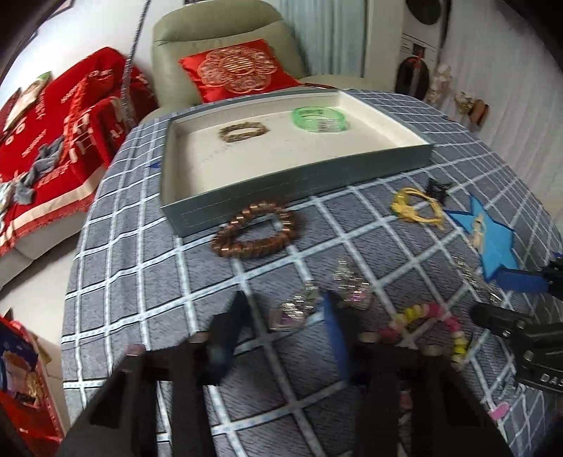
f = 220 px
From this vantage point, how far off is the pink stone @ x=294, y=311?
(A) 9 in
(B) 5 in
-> (B) 5 in
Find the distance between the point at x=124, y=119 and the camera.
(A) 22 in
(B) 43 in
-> (A) 22 in
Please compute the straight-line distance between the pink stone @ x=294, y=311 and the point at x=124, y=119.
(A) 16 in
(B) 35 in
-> (B) 35 in
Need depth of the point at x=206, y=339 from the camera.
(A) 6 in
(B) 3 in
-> (B) 3 in
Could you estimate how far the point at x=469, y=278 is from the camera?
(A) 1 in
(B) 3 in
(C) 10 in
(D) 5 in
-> (D) 5 in
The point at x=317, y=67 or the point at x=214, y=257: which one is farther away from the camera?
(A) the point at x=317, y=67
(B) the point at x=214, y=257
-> (A) the point at x=317, y=67
